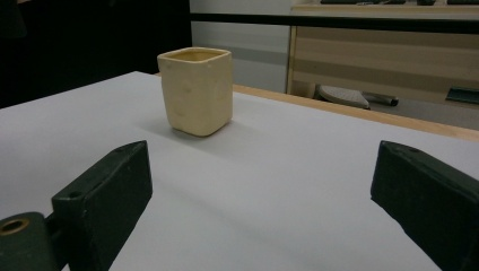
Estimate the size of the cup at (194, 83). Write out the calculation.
Real size ≈ 13.4 cm
Endpoints: (194, 47), (194, 134)
Apparent size = 134 - 47 = 87 px
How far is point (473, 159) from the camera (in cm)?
29.6
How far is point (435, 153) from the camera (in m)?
0.31
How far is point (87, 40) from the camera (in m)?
1.00
